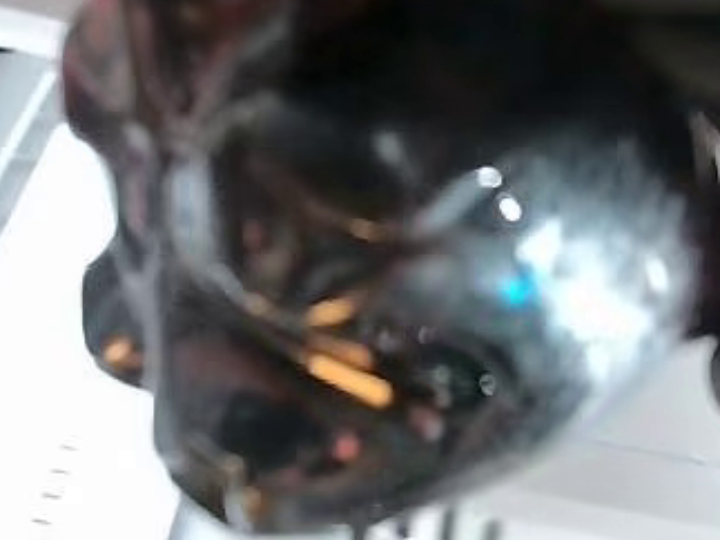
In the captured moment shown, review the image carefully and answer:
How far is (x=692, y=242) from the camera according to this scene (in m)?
0.07

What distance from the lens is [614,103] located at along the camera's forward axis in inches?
2.57

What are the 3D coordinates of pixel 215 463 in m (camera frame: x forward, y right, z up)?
(0.067, -0.014, -0.019)

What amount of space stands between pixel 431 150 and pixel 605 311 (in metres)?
0.03

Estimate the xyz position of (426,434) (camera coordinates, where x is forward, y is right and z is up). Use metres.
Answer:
(0.067, 0.007, -0.016)

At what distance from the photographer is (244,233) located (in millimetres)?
64

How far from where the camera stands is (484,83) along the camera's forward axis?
0.201 ft

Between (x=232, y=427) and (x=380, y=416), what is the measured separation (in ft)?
0.05

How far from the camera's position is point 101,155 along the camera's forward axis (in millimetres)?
77

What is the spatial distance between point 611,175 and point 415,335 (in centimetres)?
2.4

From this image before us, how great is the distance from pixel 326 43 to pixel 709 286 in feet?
0.16

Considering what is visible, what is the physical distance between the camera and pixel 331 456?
6.6cm

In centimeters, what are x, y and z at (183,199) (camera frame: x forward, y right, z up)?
(6.7, -1.6, 0.6)

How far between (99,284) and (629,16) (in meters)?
0.07

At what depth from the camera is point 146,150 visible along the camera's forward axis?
69 mm

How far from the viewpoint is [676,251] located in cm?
7.2

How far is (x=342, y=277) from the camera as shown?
6.3 centimetres
